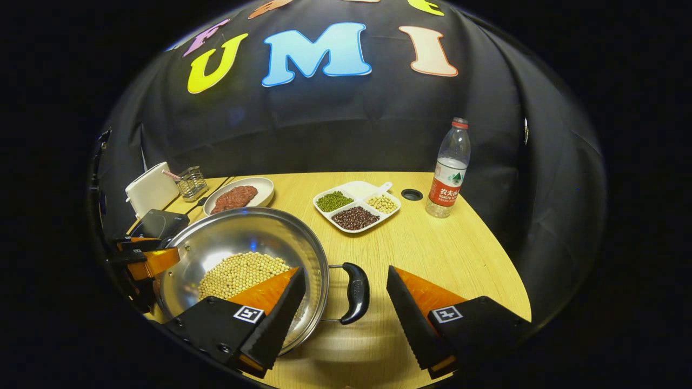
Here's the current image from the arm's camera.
The point at [263, 102] and the point at [475, 219]: which is further from the camera?

The point at [263, 102].

With the point at [433, 192] as zero, what's the depth of the point at [403, 96]? No need to be exact.

10 centimeters.

Checking: how far is the point at [390, 176] from my camera right now? No need to be exact.

53 centimeters.

Which has the larger distance to the camera, the point at [431, 242] or the point at [287, 99]?

The point at [287, 99].

